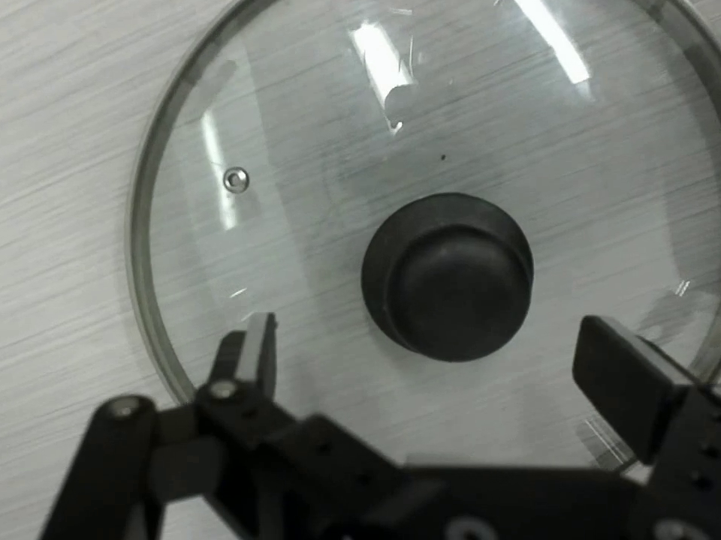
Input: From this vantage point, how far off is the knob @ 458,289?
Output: 18.7 centimetres
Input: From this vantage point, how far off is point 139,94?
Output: 22.6 centimetres
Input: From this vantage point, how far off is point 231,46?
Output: 21.8 centimetres
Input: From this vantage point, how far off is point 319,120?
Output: 22.4 centimetres
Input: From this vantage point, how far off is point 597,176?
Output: 23.2 centimetres
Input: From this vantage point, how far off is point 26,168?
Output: 23.3 centimetres
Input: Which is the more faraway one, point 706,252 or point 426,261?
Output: point 706,252
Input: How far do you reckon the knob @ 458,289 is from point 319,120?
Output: 9.2 centimetres
